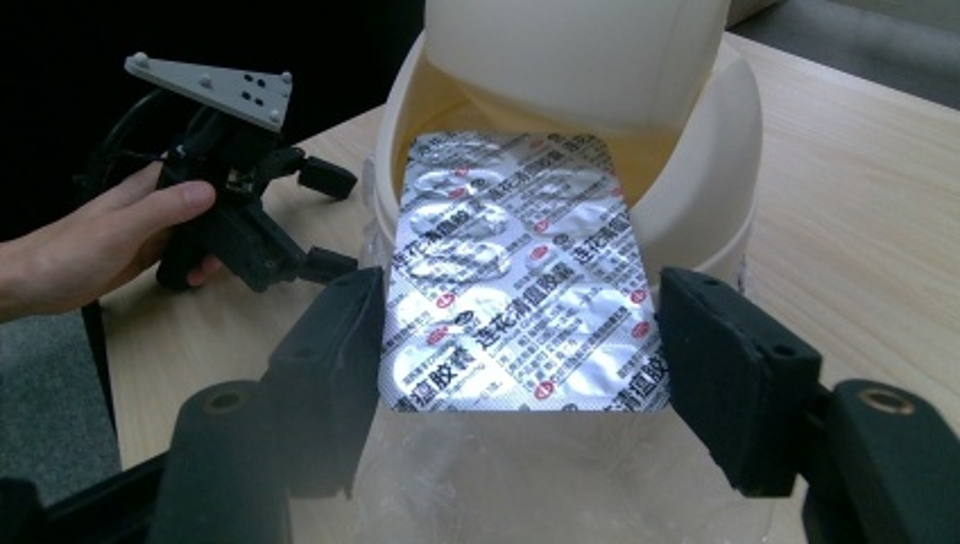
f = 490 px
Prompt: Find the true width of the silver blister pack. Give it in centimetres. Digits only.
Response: 4.8

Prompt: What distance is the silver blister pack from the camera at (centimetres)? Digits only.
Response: 8.5

